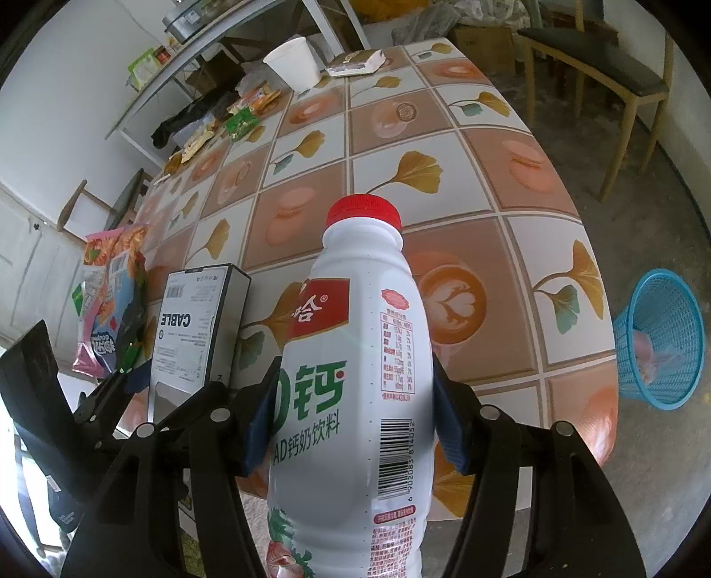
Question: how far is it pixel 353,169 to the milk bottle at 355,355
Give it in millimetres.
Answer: about 178 millimetres

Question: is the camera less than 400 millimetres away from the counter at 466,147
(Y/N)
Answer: Y

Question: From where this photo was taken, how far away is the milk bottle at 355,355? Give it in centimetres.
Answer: about 8.3 centimetres

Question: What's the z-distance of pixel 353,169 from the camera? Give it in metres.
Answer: about 0.211 metres

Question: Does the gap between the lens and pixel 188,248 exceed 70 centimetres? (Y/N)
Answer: N

